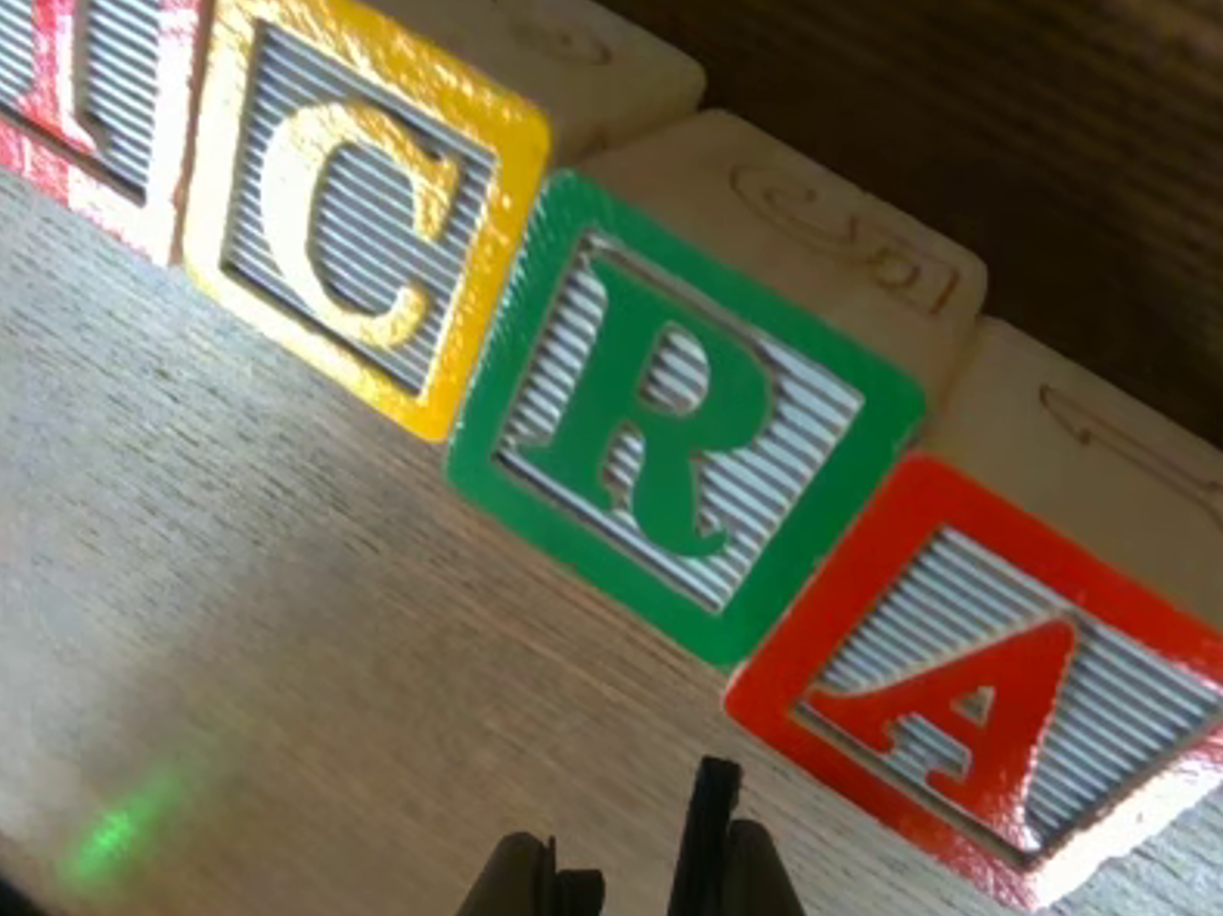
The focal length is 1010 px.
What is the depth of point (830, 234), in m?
0.077
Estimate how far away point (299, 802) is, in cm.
18.0
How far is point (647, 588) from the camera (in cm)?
8.1
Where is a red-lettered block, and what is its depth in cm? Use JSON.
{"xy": [1016, 706], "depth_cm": 7.2}
